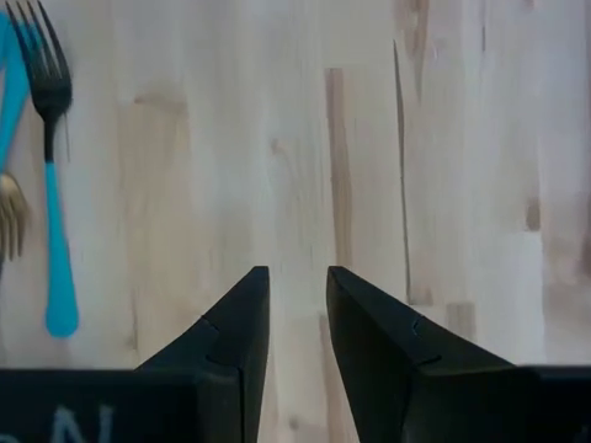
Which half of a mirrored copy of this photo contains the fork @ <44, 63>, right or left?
right
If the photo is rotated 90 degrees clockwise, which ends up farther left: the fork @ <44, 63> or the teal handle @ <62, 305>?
the teal handle
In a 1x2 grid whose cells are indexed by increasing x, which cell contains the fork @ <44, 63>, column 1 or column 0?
column 0
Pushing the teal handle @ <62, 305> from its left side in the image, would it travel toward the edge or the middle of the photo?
the middle
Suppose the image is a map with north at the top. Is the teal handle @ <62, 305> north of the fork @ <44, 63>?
no
